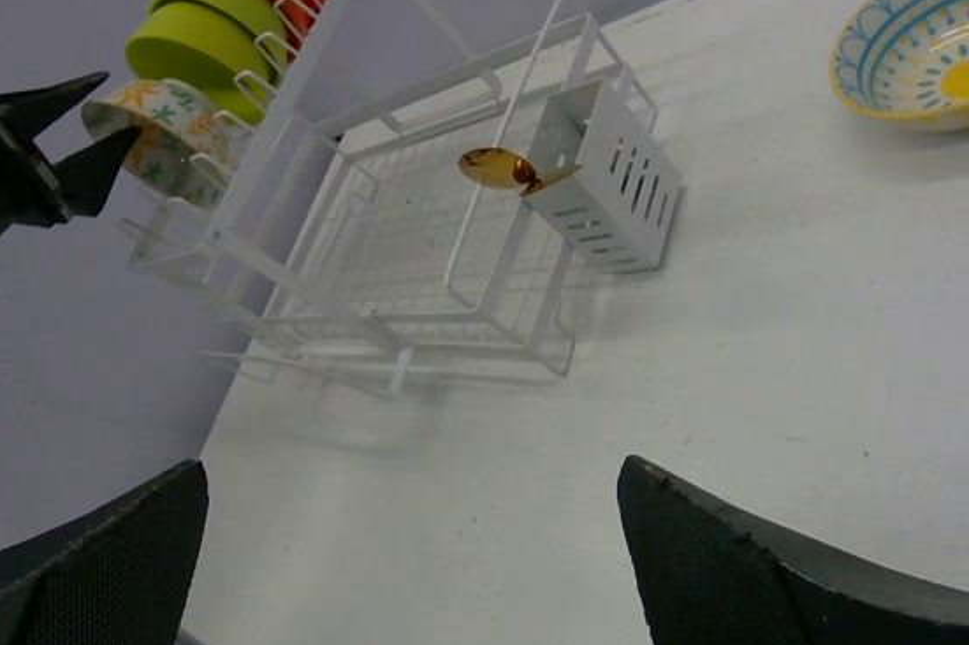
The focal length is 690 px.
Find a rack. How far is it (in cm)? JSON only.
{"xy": [412, 269], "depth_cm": 73.4}
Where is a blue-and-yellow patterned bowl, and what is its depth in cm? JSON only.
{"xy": [901, 55], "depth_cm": 42.3}
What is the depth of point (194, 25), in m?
0.497
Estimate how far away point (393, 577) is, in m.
0.556
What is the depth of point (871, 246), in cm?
40.5
